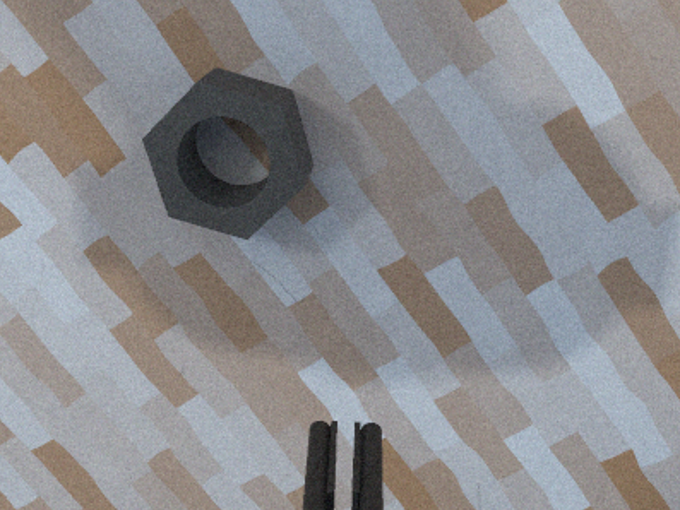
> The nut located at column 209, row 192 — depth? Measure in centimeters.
21.3 cm
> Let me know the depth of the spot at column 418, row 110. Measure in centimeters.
21.2 cm
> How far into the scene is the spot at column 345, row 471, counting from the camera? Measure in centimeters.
25.0 cm
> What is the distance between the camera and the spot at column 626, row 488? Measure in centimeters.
24.3 cm
